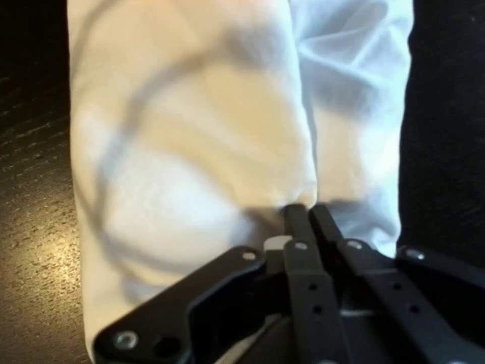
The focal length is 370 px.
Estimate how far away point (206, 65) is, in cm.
15.9
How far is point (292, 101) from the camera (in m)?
0.155
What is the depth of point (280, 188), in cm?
15.6
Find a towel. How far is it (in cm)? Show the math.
Position in the image: (239, 92)
Edge pixels: (73, 177), (397, 177)
Size in pixels = 397 - 73 = 324 px
Real size ~ 14.5 cm
Distance from the camera = focal length * real size / size in pixels = 370 * 14.5 / 324 = 16.6 cm
